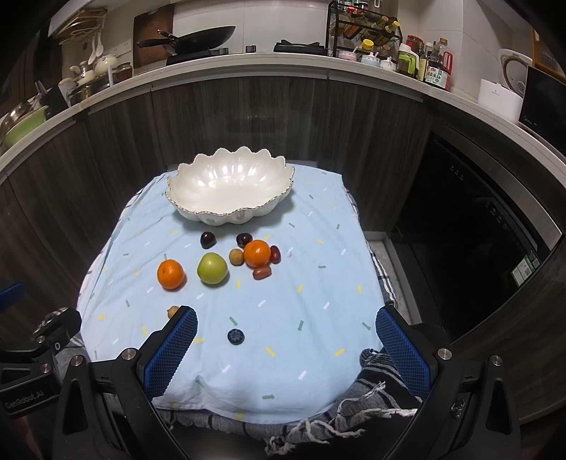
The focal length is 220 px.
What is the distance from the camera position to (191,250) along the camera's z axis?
0.38m

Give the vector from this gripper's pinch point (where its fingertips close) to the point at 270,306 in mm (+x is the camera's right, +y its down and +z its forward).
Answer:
(-24, 56, 181)

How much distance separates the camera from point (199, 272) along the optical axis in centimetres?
31.2

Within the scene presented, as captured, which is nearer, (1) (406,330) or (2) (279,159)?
(1) (406,330)

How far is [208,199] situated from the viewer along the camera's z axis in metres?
0.48

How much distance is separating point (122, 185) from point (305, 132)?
0.81 m

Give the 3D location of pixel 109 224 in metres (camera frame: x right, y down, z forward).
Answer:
(-0.865, -0.095, 0.809)

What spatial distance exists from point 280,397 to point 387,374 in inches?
5.10

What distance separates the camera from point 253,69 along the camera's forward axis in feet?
1.64

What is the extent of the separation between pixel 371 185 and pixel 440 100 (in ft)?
1.50

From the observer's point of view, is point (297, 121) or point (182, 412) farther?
point (297, 121)

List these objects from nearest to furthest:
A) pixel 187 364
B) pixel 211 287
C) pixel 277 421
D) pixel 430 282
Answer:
pixel 277 421
pixel 187 364
pixel 211 287
pixel 430 282

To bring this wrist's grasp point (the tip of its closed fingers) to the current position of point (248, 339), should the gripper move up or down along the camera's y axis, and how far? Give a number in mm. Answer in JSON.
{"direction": "down", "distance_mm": 93}

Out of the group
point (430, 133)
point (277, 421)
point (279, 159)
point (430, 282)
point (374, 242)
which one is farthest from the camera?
point (374, 242)

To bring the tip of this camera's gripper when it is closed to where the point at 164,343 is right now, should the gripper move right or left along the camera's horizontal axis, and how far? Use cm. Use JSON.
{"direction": "left", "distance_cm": 5.1}

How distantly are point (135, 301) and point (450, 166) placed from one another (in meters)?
0.88

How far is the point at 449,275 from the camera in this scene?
0.58 meters

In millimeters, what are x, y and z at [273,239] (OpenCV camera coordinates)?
(-23, -7, 406)

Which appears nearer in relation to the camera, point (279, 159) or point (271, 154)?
point (279, 159)

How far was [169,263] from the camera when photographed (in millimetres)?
310

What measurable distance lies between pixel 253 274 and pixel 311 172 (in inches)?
14.44

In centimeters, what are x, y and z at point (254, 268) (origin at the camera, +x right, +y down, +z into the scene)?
(-5.3, 4.2, 35.8)

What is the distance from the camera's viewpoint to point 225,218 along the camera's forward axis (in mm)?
373

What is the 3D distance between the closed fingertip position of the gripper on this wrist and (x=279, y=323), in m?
0.18

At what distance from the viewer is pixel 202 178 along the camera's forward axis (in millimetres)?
512

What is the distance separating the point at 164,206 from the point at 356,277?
44.9 centimetres

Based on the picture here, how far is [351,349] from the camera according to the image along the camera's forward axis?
263mm
